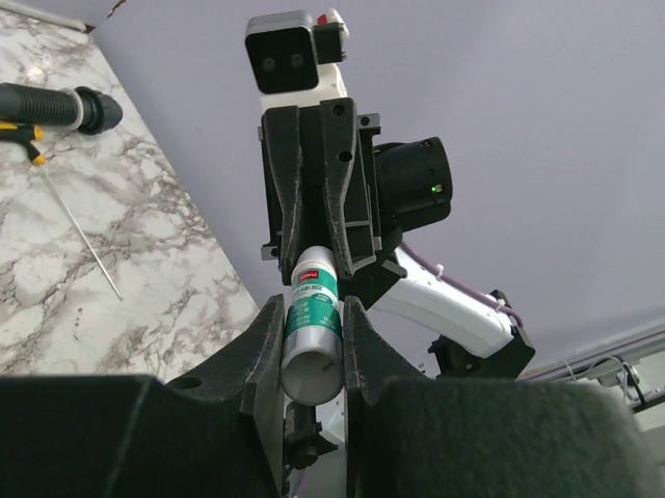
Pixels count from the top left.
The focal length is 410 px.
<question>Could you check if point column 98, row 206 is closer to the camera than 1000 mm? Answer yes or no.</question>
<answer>Yes</answer>
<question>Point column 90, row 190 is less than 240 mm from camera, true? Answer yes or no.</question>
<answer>No</answer>
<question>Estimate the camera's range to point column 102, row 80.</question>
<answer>732 mm</answer>
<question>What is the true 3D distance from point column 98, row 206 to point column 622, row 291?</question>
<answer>928 mm</answer>
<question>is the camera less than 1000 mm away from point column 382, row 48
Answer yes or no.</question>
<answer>Yes</answer>
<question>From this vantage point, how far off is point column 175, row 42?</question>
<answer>777 mm</answer>
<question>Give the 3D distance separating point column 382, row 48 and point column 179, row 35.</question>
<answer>391 mm</answer>
